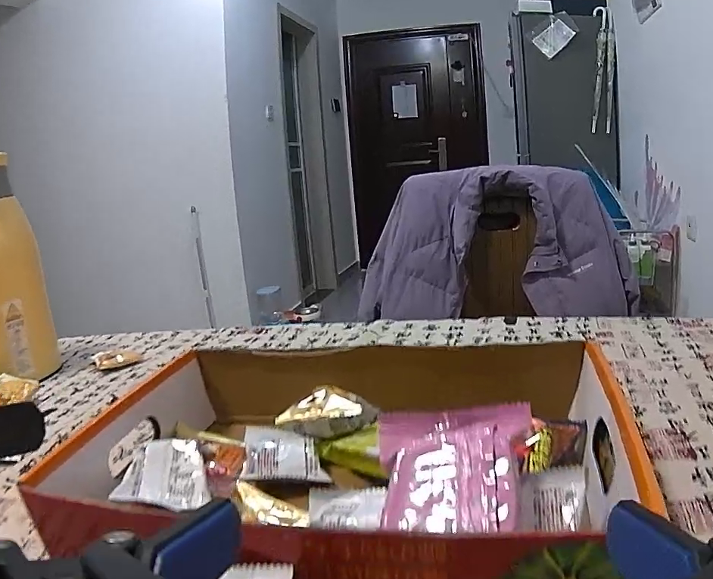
**Question:** the depth at the spot at column 582, row 301, in cm?
**Answer:** about 113 cm

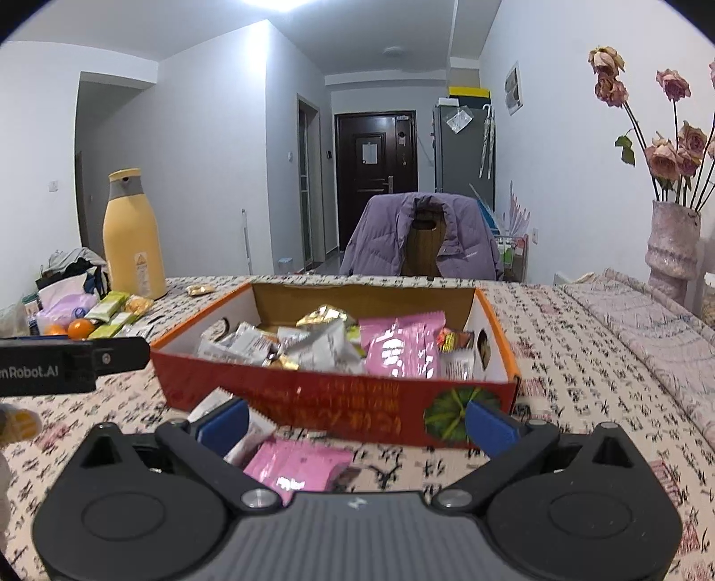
**Question:** the depth at the spot at column 200, row 184, in cm?
**Answer:** about 269 cm

